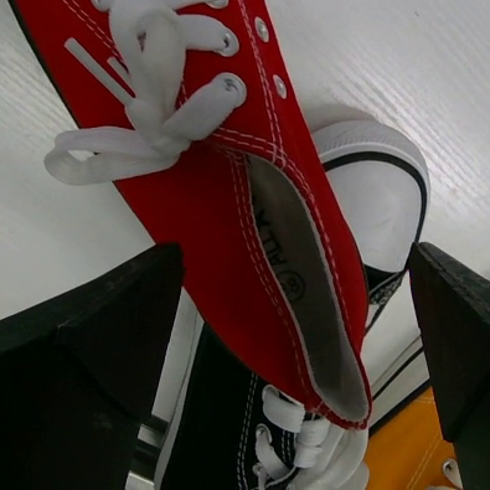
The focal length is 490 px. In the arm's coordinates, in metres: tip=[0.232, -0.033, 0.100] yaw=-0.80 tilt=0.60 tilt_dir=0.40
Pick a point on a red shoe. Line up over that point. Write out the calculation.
Red shoe: pixel (88, 21)
Going straight down, the gripper lands at: (255, 171)
Offset right in the image ≈ -0.056 m
Offset up in the image ≈ 0.068 m
Image right, in the arm's axes = (cos(yaw), sin(yaw)) = (cos(-0.80), sin(-0.80)) = (0.697, -0.717)
Image up, in the arm's axes = (-sin(yaw), cos(yaw)) = (0.717, 0.697)
Move = offset right × image right + offset up × image up = -0.056 × (0.697, -0.717) + 0.068 × (0.717, 0.697) = (0.010, 0.088) m
Goal = tip + move = (0.232, -0.033) + (0.010, 0.088) = (0.242, 0.055) m
Length of the move = √(0.010² + 0.088²) = 0.089 m
Already lined up (within 0.02 m)? 0.089 ≥ 0.02, so no
